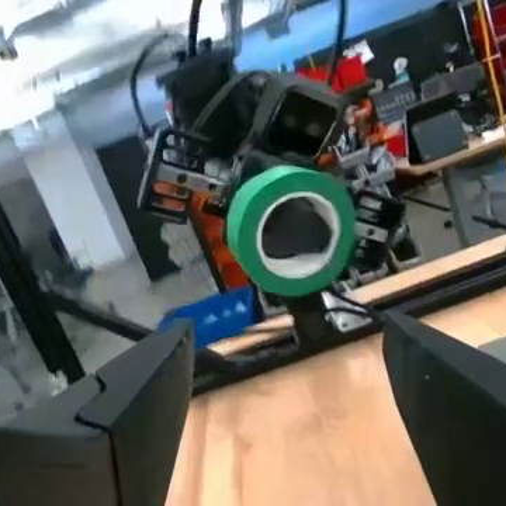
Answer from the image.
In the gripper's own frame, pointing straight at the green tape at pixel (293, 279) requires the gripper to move down.
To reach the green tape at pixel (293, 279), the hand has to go right.
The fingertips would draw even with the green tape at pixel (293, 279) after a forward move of 11 cm.
